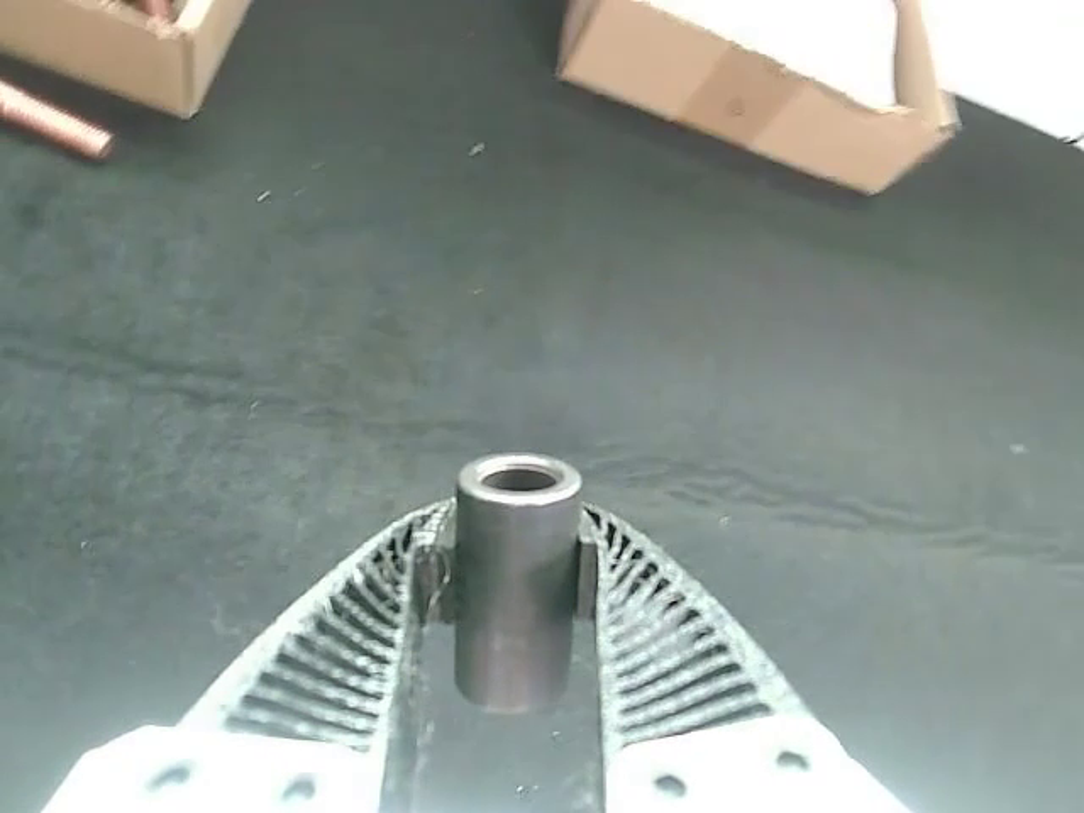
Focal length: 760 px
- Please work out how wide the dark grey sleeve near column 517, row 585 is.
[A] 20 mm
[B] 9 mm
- A
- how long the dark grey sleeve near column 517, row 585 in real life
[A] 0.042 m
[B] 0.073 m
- A
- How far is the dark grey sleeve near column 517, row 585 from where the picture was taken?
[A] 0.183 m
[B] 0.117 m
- B
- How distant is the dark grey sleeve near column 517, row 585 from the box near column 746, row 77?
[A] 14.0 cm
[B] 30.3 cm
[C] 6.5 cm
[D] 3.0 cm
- B
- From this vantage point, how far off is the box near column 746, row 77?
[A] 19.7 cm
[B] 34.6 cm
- B
